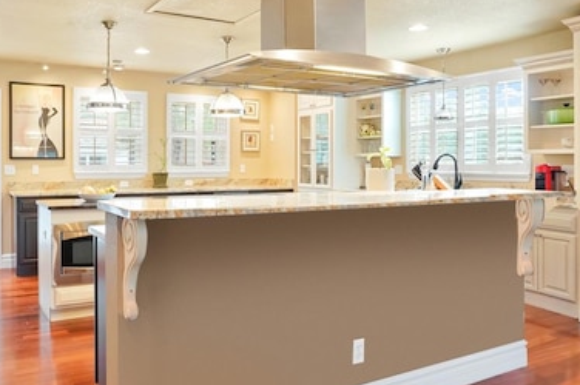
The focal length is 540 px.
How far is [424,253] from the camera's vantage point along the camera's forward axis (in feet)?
10.1

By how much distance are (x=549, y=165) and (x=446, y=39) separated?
1.50 m

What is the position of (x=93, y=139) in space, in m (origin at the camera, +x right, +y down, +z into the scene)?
(-2.52, -0.68, 6.68)

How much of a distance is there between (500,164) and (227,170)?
3719mm

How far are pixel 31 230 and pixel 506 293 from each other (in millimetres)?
4791

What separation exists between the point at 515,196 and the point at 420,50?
3171 mm

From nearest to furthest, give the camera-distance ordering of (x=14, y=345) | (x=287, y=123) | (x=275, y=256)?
1. (x=275, y=256)
2. (x=14, y=345)
3. (x=287, y=123)

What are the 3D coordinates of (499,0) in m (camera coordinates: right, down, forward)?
(1.55, -1.44, 4.16)

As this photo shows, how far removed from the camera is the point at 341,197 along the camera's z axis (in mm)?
2772

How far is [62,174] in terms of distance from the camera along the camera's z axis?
21.4 ft

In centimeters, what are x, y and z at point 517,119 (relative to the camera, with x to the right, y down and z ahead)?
(216, -71, 541)

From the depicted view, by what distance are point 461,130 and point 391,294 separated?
343 cm

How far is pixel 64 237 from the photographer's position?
4.09 metres

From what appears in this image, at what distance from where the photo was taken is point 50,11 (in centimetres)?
411

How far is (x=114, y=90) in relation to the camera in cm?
472

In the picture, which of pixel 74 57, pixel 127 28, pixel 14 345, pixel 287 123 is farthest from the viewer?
pixel 287 123

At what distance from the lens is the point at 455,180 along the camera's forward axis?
5.71 metres

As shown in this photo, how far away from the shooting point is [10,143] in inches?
243

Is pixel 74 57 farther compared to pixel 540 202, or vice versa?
pixel 74 57

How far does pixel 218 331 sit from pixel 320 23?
1594 mm

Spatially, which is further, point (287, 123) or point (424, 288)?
point (287, 123)

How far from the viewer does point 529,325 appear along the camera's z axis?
4446 millimetres

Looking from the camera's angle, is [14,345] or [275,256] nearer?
[275,256]
